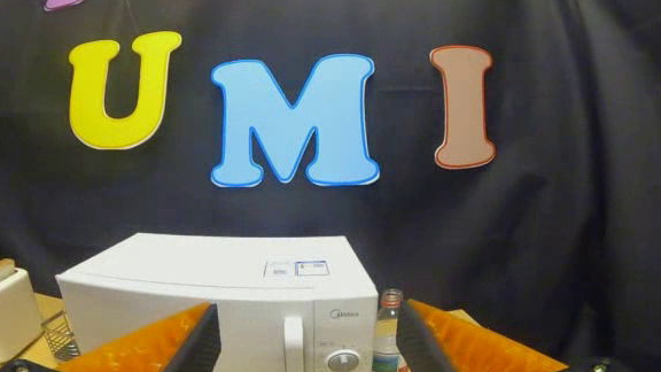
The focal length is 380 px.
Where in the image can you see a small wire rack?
(62,336)

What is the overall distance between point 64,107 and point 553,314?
4.172ft

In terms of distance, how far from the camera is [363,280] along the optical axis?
423 mm

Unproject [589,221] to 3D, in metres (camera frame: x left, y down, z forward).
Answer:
(-0.548, 0.096, 0.659)

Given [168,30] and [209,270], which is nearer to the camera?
[209,270]

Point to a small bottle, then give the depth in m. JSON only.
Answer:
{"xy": [388, 362], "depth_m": 0.432}

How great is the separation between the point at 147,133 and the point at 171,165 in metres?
0.102

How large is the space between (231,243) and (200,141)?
28.9cm

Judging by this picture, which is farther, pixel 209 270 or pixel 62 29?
pixel 62 29

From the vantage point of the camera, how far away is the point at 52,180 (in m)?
0.731

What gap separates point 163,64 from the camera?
0.738 m

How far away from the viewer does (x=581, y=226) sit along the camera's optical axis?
26.42 inches

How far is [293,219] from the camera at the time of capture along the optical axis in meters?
0.752

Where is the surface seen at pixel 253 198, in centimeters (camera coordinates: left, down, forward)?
(15.6, 2.9, 75.0)

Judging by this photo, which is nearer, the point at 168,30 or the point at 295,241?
the point at 295,241

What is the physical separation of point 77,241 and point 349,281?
0.703 meters

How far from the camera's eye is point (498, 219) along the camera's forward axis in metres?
0.749

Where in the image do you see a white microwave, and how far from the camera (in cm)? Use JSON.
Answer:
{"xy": [246, 323], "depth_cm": 37.4}

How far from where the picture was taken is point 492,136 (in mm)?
740

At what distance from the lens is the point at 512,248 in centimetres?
75.4
